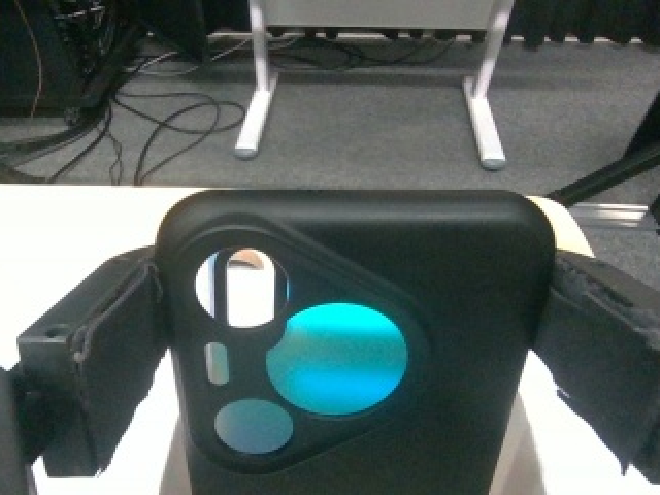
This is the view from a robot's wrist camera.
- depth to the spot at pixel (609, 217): 50.0 in
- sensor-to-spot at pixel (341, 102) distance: 63.4 in
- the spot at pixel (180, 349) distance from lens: 3.5 in
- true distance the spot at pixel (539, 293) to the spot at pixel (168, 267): 2.8 in
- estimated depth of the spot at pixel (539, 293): 3.5 in
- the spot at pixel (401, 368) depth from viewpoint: 3.6 in
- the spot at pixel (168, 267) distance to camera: 3.3 in
